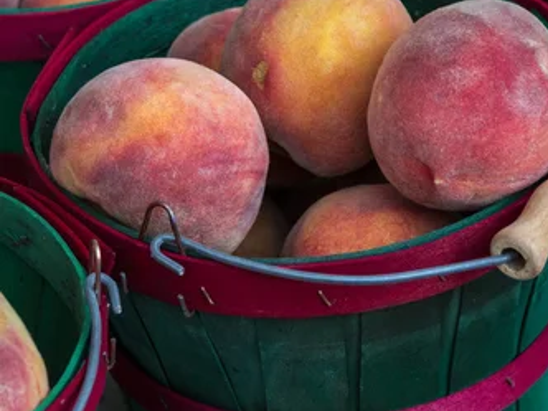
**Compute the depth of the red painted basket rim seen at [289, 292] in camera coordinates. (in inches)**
roughly 26.9 in

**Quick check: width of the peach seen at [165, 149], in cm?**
roughly 7.4 cm

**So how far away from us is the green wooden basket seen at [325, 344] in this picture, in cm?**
roughly 70.0 cm

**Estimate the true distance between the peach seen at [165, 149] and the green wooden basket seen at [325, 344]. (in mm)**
roughly 87 mm

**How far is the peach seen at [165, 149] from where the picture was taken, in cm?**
roughly 71.0 cm

